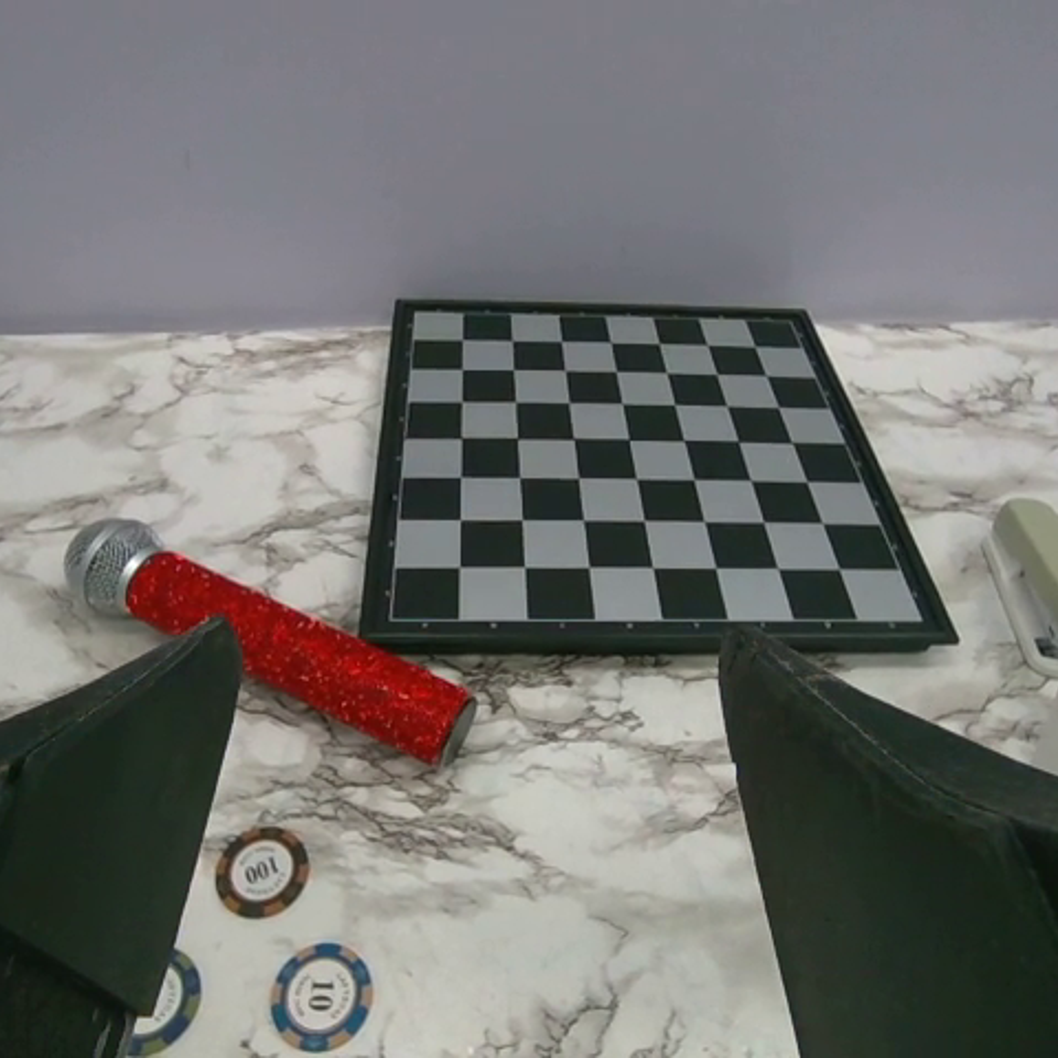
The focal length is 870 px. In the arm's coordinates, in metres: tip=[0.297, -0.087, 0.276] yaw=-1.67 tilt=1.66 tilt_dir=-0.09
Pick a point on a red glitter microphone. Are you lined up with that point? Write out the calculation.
Red glitter microphone: at (122, 571)
Where the gripper would land if lowered straight down: below the image
Gap right in the image ≈ -0.181 m
Gap up in the image ≈ 0.204 m
Image right, in the arm's axes = (cos(yaw), sin(yaw)) = (cos(-1.67), sin(-1.67)) = (-0.099, -0.995)
Image up, in the arm's axes = (-sin(yaw), cos(yaw)) = (0.995, -0.099)
Move = gap right · image right + gap up · image up = -0.181 · (-0.099, -0.995) + 0.204 · (0.995, -0.099) = (0.221, 0.160) m
Goal = tip + move = (0.297, -0.087) + (0.221, 0.160) = (0.518, 0.073) m
Distance to move = √(0.221² + 0.160²) = 0.273 m
Lined up (within 0.02 m)? 0.273 ≥ 0.02, so no
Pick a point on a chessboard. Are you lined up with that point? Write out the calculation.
Chessboard: at (611, 479)
Where the gripper would land if lowered straight down: below the image
Gap right in the image ≈ 0.078 m
Gap up in the image ≈ 0.306 m
Image right, in the arm's axes = (cos(yaw), sin(yaw)) = (cos(-1.67), sin(-1.67)) = (-0.099, -0.995)
Image up, in the arm's axes = (-sin(yaw), cos(yaw)) = (0.995, -0.099)
Move = gap right · image right + gap up · image up = 0.078 · (-0.099, -0.995) + 0.306 · (0.995, -0.099) = (0.297, -0.108) m
Goal = tip + move = (0.297, -0.087) + (0.297, -0.108) = (0.594, -0.195) m
Distance to move = √(0.297² + (-0.108)²) = 0.316 m
Lined up (within 0.02 m)? 0.316 ≥ 0.02, so no
